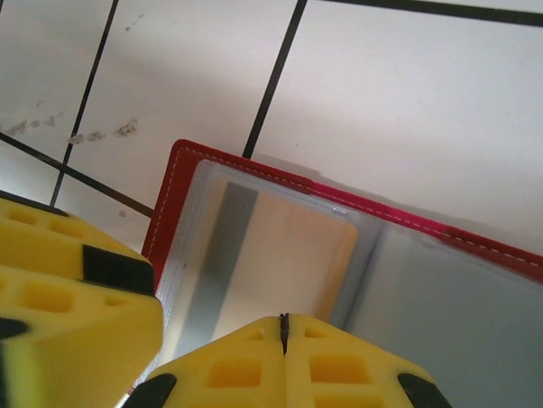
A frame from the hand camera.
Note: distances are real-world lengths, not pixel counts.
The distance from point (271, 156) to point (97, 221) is 9 centimeters.
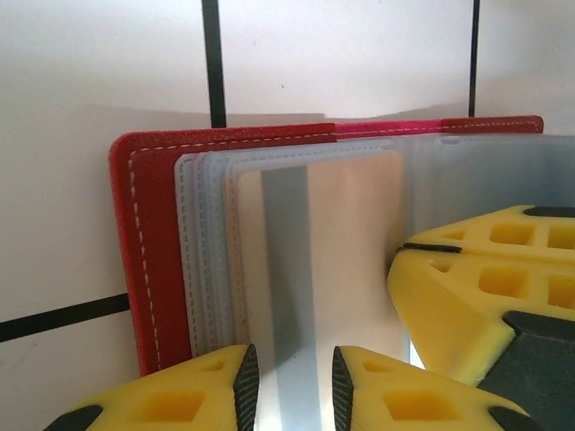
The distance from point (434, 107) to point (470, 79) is 2 centimeters.
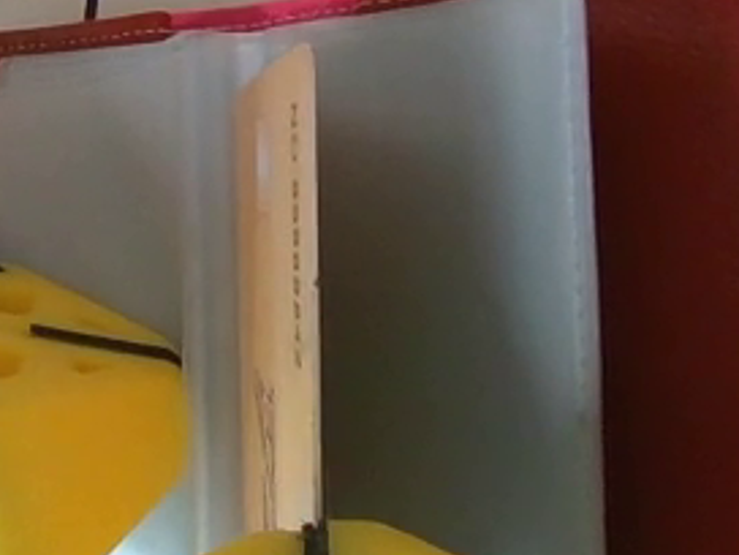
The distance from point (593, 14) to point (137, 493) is 8 centimeters.
